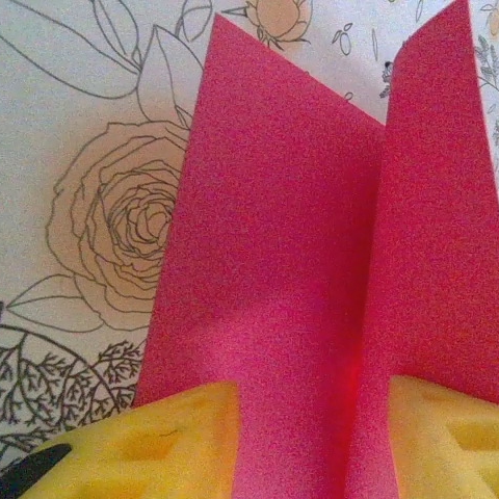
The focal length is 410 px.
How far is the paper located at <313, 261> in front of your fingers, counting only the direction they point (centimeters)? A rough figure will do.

3 cm

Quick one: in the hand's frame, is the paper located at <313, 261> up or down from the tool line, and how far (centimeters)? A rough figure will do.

2 cm up

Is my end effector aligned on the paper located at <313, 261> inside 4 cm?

Yes

